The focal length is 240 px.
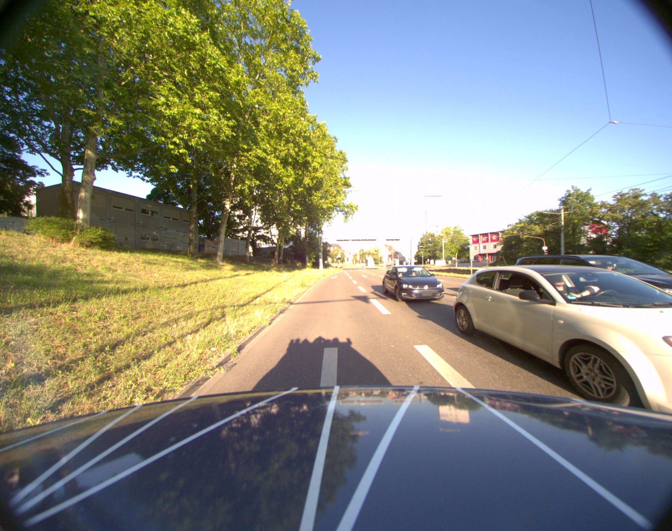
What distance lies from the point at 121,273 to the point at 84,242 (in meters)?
3.07

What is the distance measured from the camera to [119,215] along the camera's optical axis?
2359 centimetres

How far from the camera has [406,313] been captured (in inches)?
309

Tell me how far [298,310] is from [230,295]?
375 cm

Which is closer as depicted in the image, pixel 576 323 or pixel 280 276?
pixel 576 323

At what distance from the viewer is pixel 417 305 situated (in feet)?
29.8

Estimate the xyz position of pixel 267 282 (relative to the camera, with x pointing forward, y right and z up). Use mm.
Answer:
(16311, -4846, -1003)

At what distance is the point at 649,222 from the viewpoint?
112ft

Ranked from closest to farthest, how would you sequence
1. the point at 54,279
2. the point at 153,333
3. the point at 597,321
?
the point at 597,321
the point at 153,333
the point at 54,279

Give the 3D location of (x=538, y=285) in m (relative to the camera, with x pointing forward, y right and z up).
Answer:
(3.38, 2.88, -0.25)

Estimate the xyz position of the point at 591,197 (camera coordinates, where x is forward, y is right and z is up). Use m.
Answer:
(41.96, 45.24, 12.55)

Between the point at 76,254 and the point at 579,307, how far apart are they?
1570cm

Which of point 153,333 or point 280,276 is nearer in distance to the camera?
point 153,333

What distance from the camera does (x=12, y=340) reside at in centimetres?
379

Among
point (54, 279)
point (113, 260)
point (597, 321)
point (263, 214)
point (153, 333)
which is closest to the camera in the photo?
point (597, 321)

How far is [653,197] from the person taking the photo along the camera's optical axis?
34188mm

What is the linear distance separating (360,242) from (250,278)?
2751cm

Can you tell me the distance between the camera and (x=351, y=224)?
4006 centimetres

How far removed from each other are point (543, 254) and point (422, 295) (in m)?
54.9

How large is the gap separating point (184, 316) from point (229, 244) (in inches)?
1343

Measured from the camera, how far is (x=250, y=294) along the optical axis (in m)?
11.7

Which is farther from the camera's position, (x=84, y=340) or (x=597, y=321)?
(x=84, y=340)

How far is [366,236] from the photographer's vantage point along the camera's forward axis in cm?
4204
